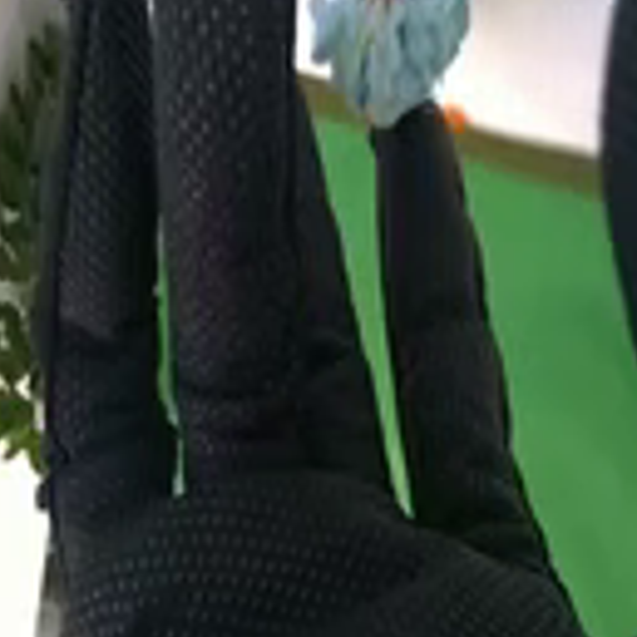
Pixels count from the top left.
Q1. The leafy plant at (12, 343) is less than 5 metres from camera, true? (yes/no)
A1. Yes

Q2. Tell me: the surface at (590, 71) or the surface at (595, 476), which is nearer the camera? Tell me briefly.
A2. The surface at (590, 71) is closer.

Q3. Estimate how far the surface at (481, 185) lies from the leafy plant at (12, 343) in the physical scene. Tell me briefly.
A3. My estimate is 2.497 metres.

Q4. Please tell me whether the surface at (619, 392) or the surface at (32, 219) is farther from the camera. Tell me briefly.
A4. The surface at (32, 219), it's more distant.

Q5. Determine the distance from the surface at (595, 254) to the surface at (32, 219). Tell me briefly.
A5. Close to 2.516 metres.

